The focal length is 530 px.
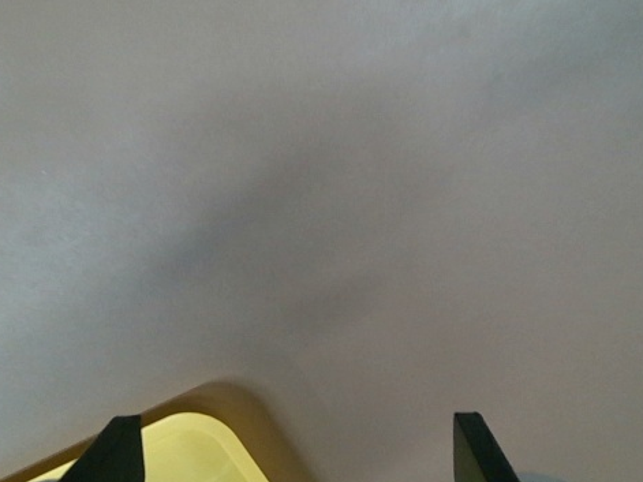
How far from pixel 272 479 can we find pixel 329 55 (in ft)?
1.099

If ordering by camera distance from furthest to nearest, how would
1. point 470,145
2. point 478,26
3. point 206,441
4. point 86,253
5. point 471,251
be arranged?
point 206,441 > point 86,253 > point 471,251 > point 470,145 > point 478,26

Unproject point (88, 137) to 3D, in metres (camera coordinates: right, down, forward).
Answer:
(-0.157, -0.070, 0.356)

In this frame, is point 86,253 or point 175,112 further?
point 86,253

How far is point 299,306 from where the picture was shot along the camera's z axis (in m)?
0.385

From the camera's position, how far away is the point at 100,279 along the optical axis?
391mm

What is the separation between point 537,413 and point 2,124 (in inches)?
17.17

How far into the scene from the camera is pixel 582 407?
1.291 feet

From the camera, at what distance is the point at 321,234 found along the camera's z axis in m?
0.365

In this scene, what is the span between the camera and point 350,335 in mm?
389

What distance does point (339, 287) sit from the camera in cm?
37.8

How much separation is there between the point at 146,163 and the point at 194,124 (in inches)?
1.71

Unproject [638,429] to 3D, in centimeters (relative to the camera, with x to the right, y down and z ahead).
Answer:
(24.1, 14.4, 39.6)

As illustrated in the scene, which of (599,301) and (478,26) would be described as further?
(599,301)

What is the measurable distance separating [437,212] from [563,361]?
0.488 feet

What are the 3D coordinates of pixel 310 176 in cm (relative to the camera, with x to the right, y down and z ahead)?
(-0.7, -4.3, 35.3)

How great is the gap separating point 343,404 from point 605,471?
21.4 centimetres

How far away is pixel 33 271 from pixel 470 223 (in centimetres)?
31.7

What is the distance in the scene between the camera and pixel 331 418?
0.414m

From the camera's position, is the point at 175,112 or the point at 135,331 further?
the point at 135,331

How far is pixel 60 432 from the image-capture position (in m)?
0.439

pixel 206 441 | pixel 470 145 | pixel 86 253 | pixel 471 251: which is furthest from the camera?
pixel 206 441

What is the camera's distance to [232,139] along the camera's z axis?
0.349 metres
